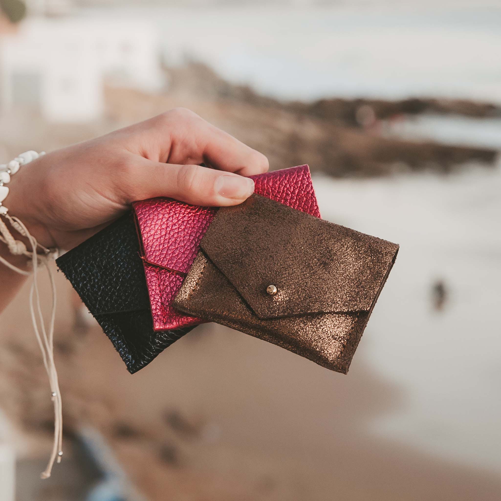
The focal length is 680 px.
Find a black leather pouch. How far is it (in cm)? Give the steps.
Pixel: (117, 292)
Edges: (95, 235), (147, 363)
Apparent size = √((147 - 95)² + (363 - 235)²) = 138 px
Physical size ≈ 8.2 cm
Depth = focal length · physical size / apparent size = 680 · 8.2 / 138 = 40.4 cm
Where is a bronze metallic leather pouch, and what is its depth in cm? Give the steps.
Pixel: (288, 280)
Edges: (196, 259), (376, 298)
Apparent size = √((376 - 196)² + (298 - 259)²) = 184 px
Physical size ≈ 10.3 cm
Depth = focal length · physical size / apparent size = 680 · 10.3 / 184 = 38.1 cm
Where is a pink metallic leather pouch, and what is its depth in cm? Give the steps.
Pixel: (188, 231)
Edges: (145, 273), (305, 165)
Apparent size = √((305 - 145)² + (273 - 165)²) = 193 px
Physical size ≈ 11.3 cm
Depth = focal length · physical size / apparent size = 680 · 11.3 / 193 = 39.8 cm
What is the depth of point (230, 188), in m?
0.392
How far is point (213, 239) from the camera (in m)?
0.386
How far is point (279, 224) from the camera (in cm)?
39.0
